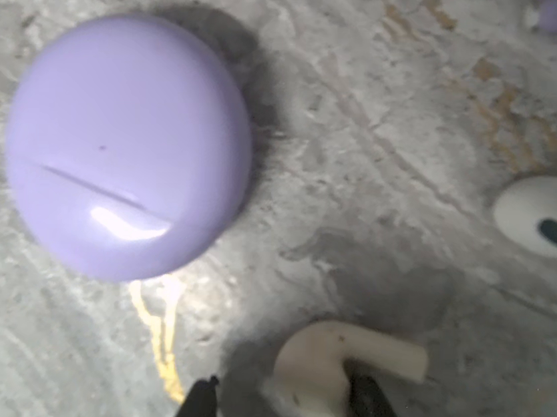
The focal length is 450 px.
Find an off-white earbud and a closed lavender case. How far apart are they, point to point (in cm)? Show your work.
Off-white earbud: pixel (331, 363), depth ≈ 9.5 cm
Closed lavender case: pixel (127, 145), depth ≈ 8.2 cm
Offset across the image ≈ 5.8 cm
Depth offset = 9.5 - 8.2 = 1.3 cm
Total distance = √(offset across the image² + depth offset²) = √(5.8² + 1.3²) = 5.9 cm
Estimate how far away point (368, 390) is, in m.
0.087
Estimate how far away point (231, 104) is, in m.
0.085
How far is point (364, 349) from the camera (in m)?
0.095
